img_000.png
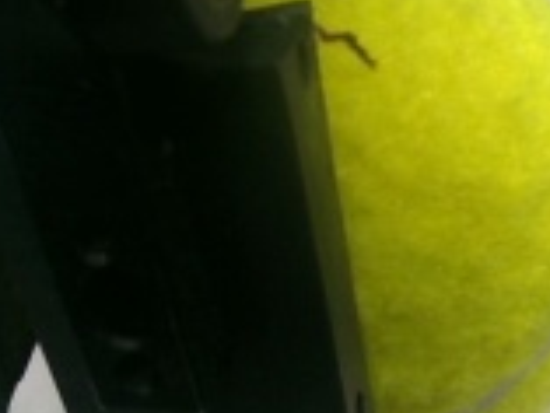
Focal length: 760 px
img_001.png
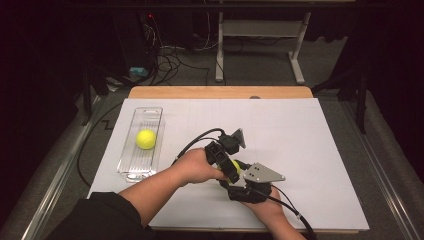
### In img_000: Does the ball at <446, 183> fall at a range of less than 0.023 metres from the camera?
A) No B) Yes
A

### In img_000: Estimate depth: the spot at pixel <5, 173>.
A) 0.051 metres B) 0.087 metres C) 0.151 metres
A

